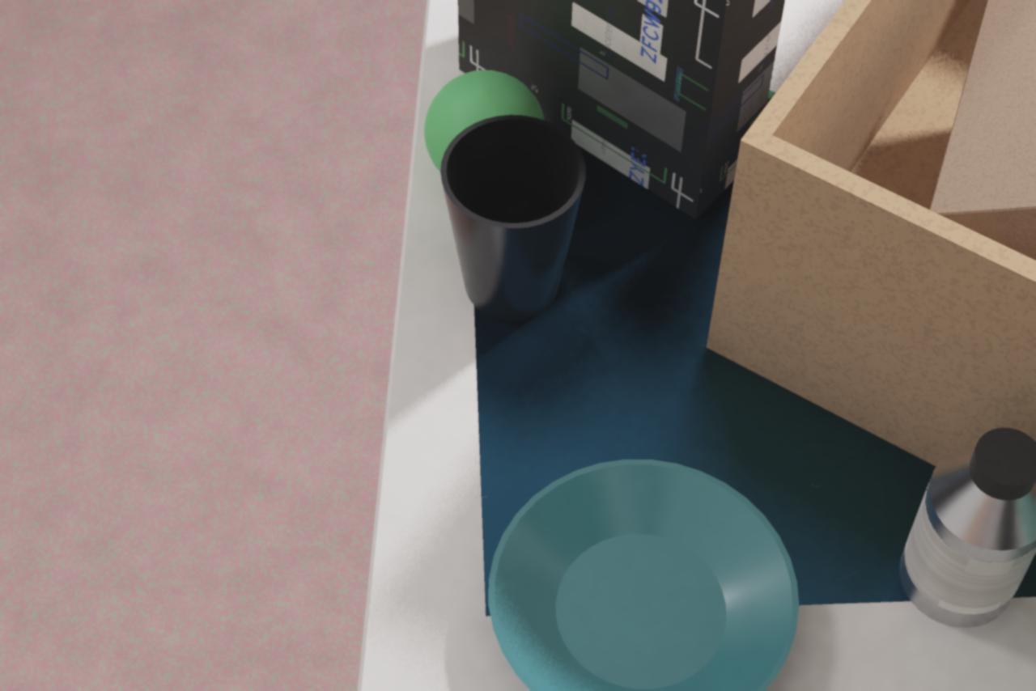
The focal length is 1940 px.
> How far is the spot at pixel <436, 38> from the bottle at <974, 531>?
Best guess: 45.9 cm.
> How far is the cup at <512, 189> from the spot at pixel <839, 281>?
Best guess: 19.5 cm.
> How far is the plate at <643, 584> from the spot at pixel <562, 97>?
Best guess: 29.1 cm.
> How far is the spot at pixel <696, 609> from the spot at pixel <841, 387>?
Best guess: 14.0 cm.
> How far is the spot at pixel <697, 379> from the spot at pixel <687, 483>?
Best guess: 7.6 cm.
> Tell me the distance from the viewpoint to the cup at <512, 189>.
Around 102.3 cm.
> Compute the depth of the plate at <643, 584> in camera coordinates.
I'd estimate 94.1 cm.
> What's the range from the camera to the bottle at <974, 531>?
That's 86.8 cm.
